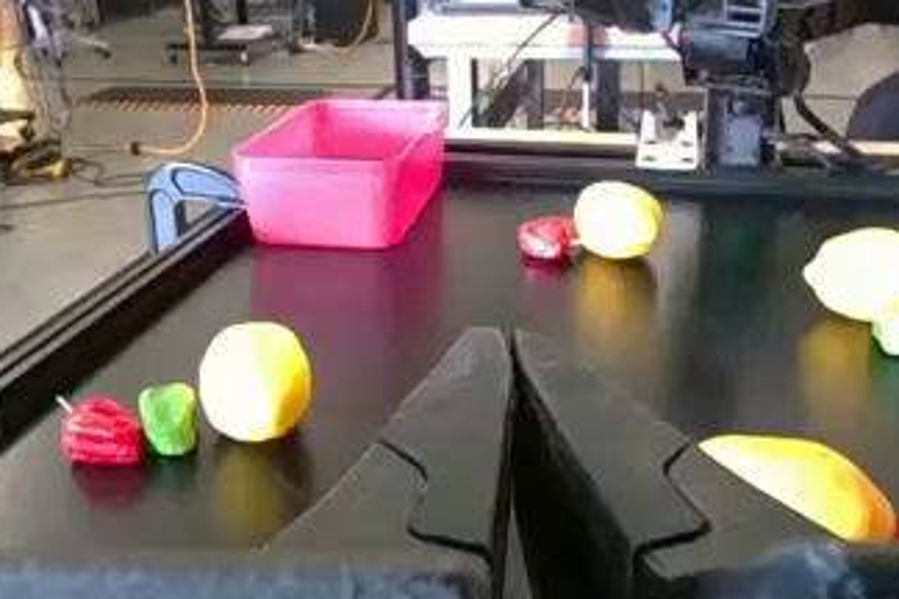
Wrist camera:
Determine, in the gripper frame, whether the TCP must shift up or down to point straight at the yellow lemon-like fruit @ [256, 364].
down
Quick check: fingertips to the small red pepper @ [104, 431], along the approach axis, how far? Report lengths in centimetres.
25 cm
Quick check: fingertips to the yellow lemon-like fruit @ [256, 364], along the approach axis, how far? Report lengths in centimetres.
26 cm
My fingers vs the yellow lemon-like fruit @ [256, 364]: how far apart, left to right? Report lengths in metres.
0.09 m left
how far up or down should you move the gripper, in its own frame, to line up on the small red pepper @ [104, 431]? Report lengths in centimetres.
17 cm down
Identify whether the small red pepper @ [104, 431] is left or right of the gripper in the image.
left
